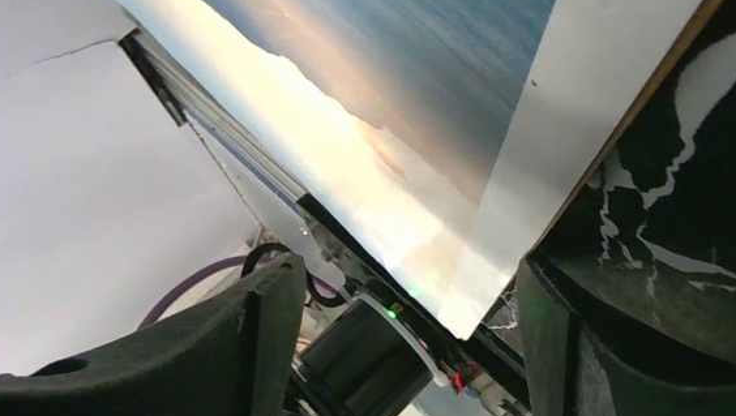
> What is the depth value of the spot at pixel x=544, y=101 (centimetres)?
9.7
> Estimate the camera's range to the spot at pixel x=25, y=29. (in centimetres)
41.6
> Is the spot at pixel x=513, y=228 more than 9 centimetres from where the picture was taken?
yes
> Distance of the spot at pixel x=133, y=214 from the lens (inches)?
22.1
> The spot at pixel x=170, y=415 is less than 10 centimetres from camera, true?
yes
